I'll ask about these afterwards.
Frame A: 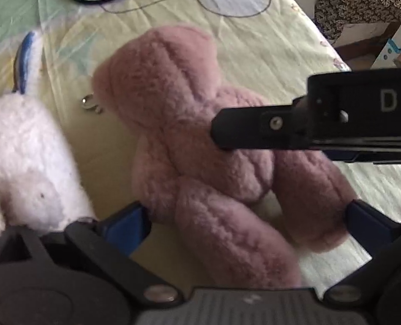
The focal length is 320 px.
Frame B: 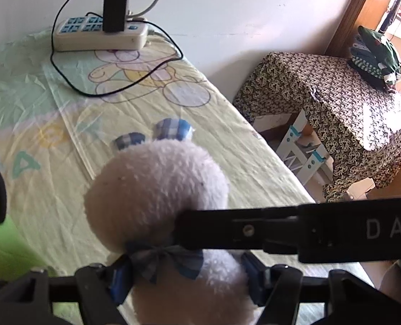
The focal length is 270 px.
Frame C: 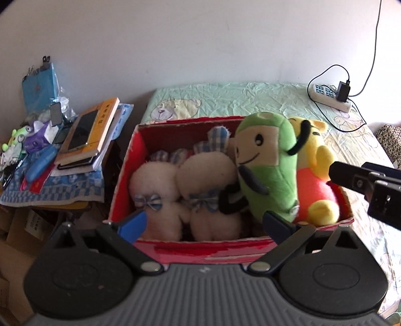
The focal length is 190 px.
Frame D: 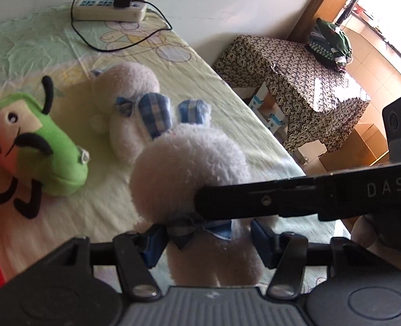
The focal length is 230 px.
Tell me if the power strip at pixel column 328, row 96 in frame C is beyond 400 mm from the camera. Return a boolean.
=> true
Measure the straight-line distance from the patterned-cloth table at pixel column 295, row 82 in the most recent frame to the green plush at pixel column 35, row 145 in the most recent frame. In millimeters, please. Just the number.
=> 831
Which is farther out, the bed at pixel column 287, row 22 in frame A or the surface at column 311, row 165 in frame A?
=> bed at pixel column 287, row 22 in frame A
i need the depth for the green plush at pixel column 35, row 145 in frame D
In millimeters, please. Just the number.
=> 147
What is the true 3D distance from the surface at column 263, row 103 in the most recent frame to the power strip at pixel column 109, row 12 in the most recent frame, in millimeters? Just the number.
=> 822
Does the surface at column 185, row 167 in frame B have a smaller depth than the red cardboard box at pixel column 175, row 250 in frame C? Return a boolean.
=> true
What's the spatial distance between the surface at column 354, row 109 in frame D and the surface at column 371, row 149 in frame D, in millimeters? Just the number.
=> 710
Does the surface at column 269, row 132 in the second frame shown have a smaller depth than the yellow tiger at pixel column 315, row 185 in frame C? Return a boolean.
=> false
